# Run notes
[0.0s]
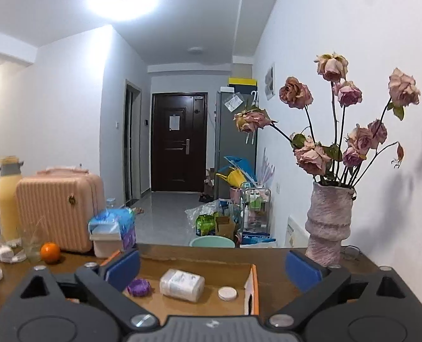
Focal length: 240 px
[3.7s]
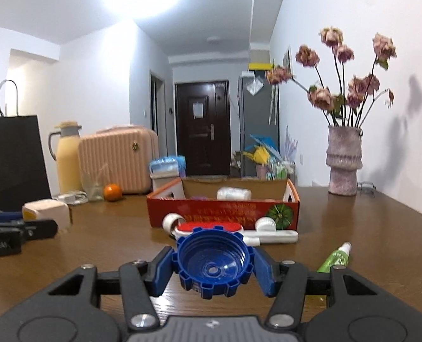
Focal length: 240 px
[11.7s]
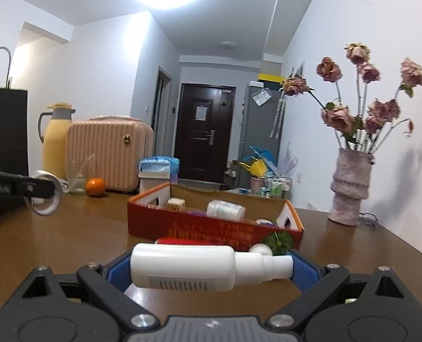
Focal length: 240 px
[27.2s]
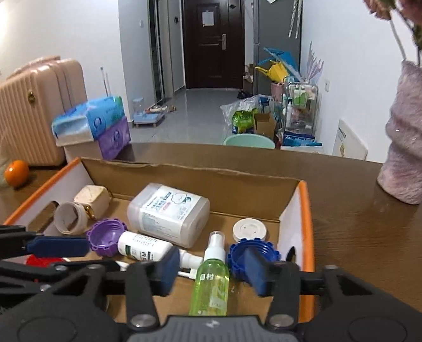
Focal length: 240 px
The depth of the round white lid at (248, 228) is 0.27 m.
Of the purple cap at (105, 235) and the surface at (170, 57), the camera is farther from the surface at (170, 57).
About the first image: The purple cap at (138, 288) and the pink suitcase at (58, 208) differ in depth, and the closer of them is the purple cap.
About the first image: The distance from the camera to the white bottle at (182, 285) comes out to 0.44 m.
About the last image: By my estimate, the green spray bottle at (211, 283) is 0.19 m from the camera.
